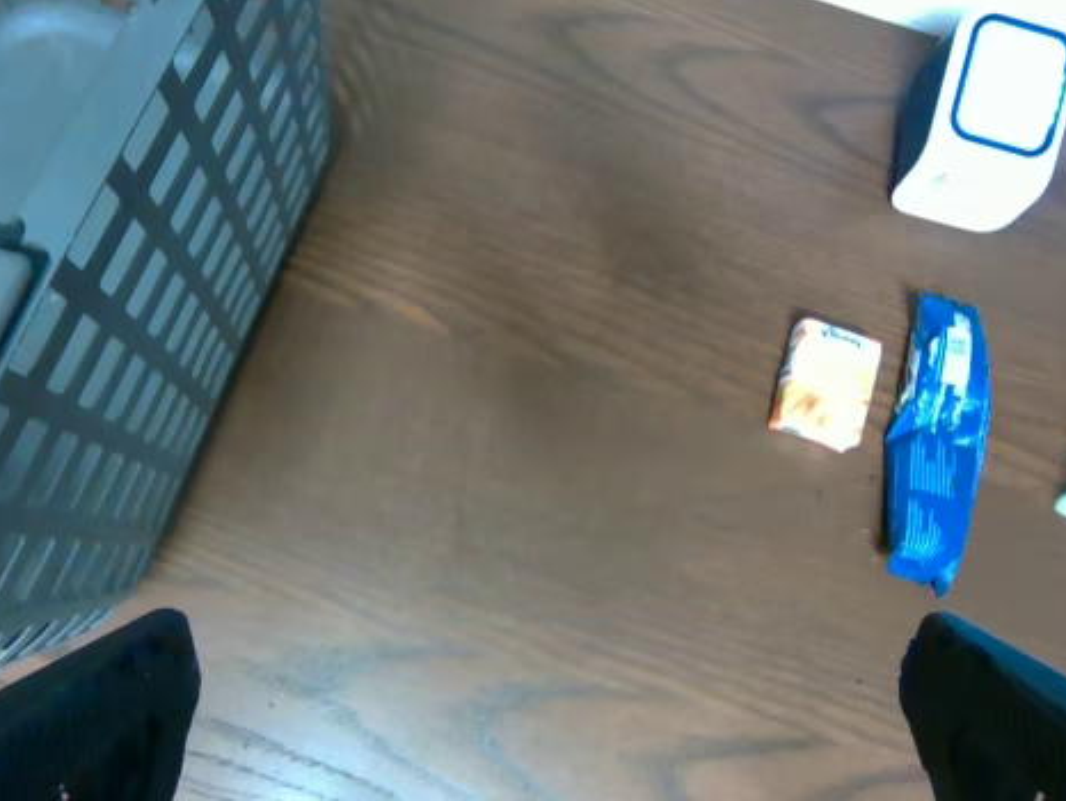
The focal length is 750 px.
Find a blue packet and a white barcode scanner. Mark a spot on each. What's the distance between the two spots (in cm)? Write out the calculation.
Blue packet: at (943, 408), depth: about 47.3 cm
White barcode scanner: at (989, 94), depth: about 48.2 cm
Gap in the image plane: about 20.8 cm
Depth gap = 48.2 - 47.3 = 0.9 cm
Straight-line distance = sqrt(gap in the image plane^2 + depth gap^2) = sqrt(20.8^2 + 0.9^2) = 20.8 cm
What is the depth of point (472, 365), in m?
0.476
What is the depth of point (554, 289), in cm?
49.6
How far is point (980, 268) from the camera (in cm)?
53.4
